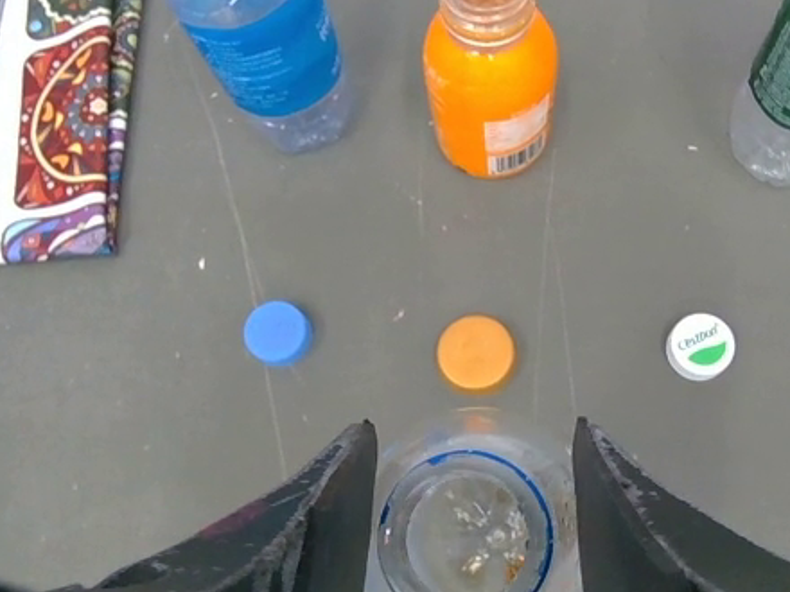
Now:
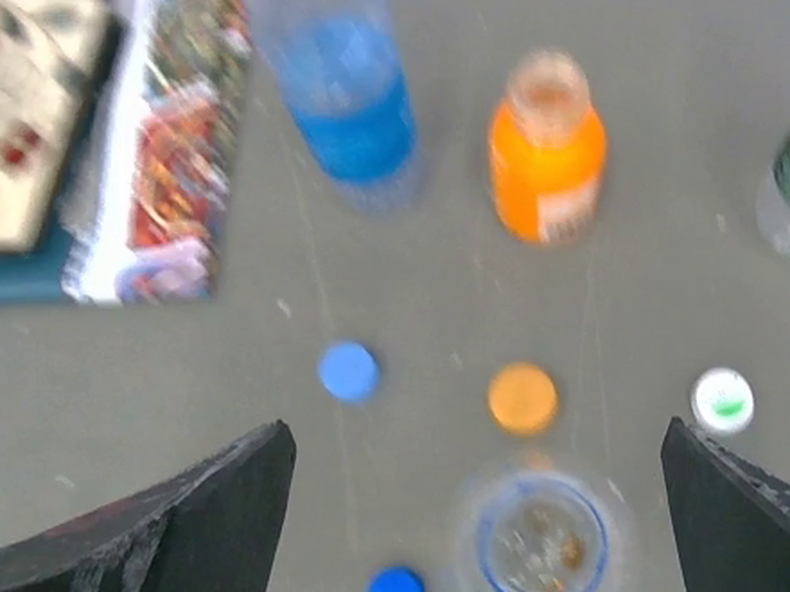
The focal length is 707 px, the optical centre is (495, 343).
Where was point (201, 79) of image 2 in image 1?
[98, 11]
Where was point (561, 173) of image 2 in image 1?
[507, 91]
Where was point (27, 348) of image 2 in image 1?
out of view
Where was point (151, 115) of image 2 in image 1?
[40, 54]
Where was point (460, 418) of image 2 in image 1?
[407, 381]
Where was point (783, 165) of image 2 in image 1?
[761, 73]
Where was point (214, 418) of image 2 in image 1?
[128, 394]
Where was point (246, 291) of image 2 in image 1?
[159, 249]
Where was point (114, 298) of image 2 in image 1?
[1, 262]
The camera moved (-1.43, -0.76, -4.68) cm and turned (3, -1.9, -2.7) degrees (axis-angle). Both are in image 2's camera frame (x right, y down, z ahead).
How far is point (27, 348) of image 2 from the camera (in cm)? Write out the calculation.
Match in image 1: out of view, so can't triangulate
Depth by eye ≈ 43.3 cm
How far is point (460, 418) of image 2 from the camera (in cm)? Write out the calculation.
Match in image 1: (407, 381)
Lens distortion: small
With the camera's turn undone = (407, 381) rotated by (-3, 1.9, 2.7) degrees = (428, 414)
Disparity in x = 428 - 460 = -32 px
Pixels from centre = 428 - 495 = -67 px
Depth = (focal length · move right - pixels from centre · move ahead) / disparity = (707 · (-1.43) - (-67) · (-4.68)) / (-32) = (-1011.01 - 313.56) / (-32) = -1324.57 / (-32) = 41.4 cm
